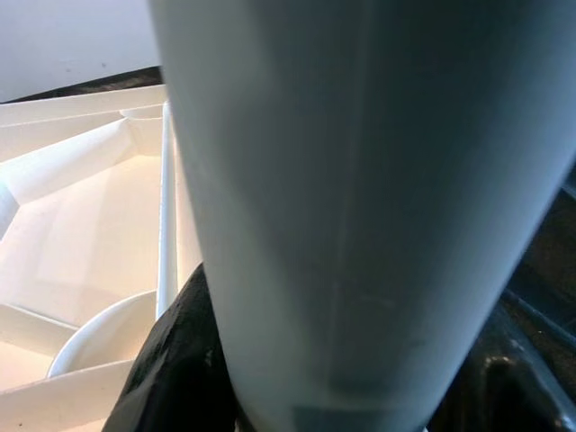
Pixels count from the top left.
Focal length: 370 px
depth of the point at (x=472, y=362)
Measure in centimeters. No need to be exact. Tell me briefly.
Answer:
6 cm, roughly.
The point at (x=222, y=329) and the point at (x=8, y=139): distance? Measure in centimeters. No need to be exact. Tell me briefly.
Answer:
28 cm or so.
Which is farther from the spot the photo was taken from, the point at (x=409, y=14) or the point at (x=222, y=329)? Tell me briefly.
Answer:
The point at (x=222, y=329) is deeper.
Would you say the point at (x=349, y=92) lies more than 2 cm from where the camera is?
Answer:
yes
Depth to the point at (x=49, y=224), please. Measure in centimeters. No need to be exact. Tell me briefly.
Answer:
The camera is 22 cm from the point at (x=49, y=224).
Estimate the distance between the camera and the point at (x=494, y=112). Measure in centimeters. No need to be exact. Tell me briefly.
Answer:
4 cm from the camera.
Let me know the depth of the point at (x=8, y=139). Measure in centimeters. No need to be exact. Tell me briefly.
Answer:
Roughly 26 cm from the viewpoint.
